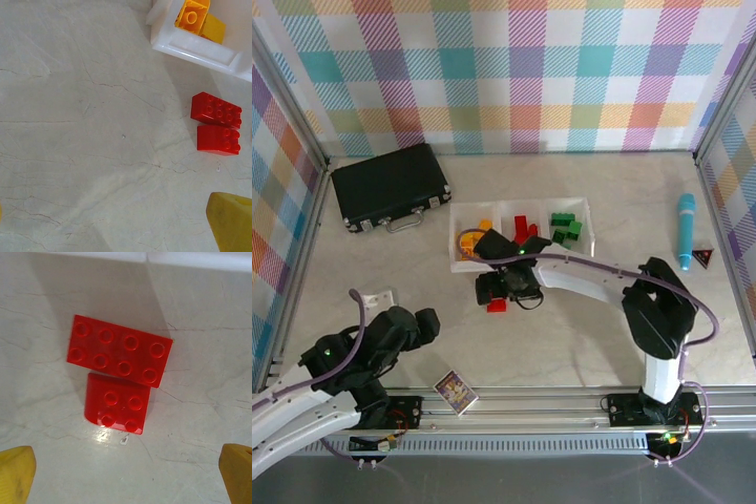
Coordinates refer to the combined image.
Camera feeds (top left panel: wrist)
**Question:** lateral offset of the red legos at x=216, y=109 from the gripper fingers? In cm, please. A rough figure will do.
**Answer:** Around 14 centimeters right.

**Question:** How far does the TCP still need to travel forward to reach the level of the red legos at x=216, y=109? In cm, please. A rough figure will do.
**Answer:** Roughly 17 centimeters.

